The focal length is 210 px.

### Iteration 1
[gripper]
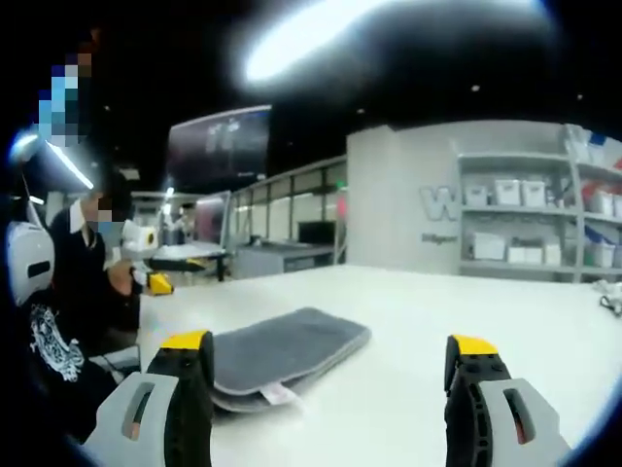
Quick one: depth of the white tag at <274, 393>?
0.18 m.

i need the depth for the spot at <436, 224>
2.41 m or so.

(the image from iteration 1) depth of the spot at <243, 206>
About 6.05 m.

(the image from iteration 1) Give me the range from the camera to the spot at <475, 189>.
I'd say 1.69 m.


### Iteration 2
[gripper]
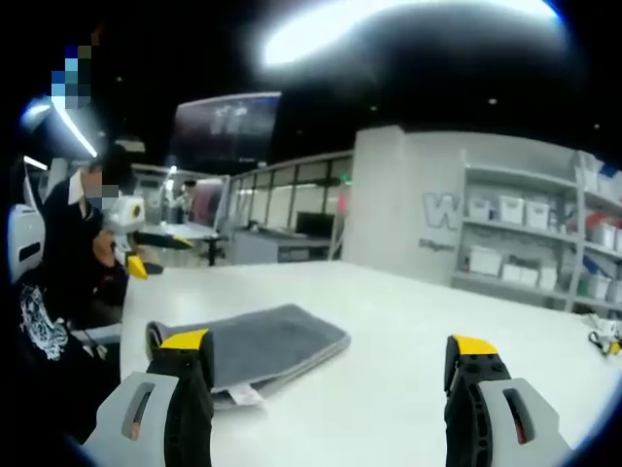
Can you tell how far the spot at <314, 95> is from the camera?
Estimated at 2.47 m.

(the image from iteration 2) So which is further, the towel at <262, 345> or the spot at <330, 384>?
The towel at <262, 345> is the farther one.

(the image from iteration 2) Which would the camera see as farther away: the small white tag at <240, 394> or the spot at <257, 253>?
I think the spot at <257, 253>.


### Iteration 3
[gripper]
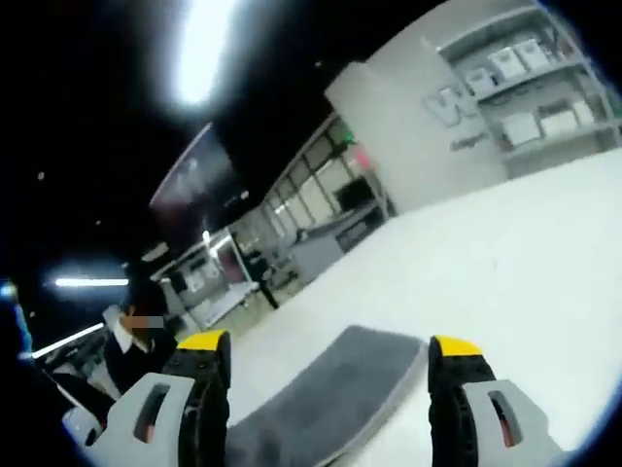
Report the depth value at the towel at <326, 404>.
It's roughly 0.21 m from the lens.

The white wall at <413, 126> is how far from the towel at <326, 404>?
Roughly 2.73 m in a straight line.

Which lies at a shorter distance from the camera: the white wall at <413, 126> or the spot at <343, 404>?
Looks like the spot at <343, 404>.


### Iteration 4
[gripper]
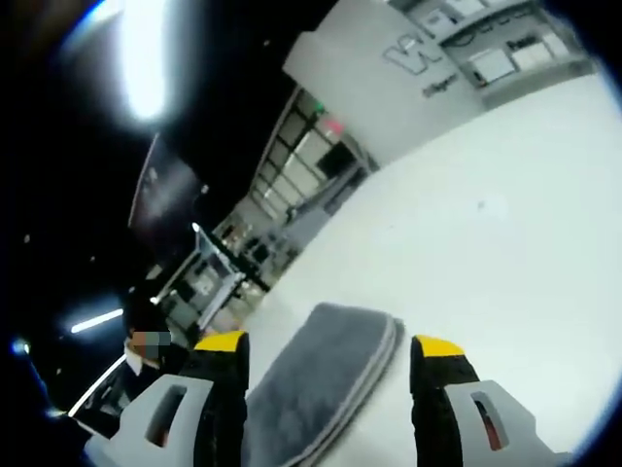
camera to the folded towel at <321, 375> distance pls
It's 0.20 m away.

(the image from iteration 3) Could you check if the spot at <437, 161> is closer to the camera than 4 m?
yes

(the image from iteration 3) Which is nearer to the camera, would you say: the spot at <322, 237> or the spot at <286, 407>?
The spot at <286, 407> is closer to the camera.

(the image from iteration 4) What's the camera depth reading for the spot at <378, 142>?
About 2.38 m.

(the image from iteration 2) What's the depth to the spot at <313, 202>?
Roughly 4.29 m from the viewpoint.

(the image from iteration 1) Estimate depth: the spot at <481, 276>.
It's about 1.95 m away.

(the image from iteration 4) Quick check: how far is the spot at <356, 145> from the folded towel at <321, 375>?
Around 2.68 m, point to point.

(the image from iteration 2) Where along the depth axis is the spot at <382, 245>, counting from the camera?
Estimated at 2.80 m.

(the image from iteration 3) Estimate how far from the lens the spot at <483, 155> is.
It's roughly 1.64 m from the lens.

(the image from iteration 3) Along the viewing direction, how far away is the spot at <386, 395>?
It's 0.19 m away.

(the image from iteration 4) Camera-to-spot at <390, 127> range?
Roughly 2.17 m.

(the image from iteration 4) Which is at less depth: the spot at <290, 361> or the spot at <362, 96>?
the spot at <290, 361>

